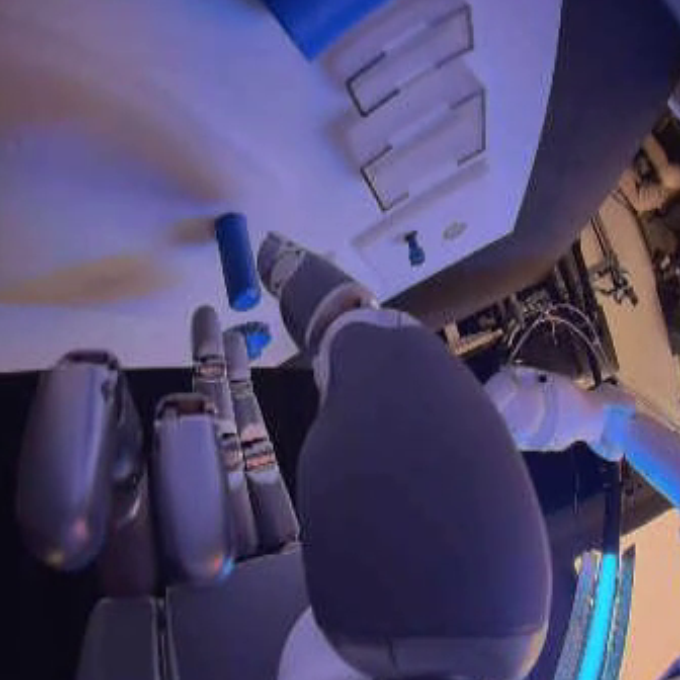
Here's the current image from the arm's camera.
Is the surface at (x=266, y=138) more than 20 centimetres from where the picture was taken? no
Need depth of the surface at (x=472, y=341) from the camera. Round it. around 156 centimetres
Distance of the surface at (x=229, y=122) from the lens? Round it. around 10 centimetres
